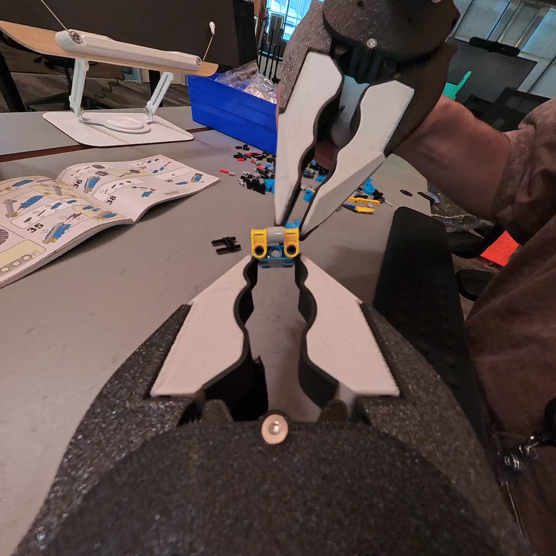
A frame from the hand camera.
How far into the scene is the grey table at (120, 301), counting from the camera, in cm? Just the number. 20
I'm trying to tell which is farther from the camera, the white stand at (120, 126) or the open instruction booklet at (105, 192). white stand
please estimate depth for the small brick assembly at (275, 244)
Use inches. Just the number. 5
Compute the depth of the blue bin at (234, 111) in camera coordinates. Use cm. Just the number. 55
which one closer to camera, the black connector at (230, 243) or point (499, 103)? black connector at (230, 243)
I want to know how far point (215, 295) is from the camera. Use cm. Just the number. 10
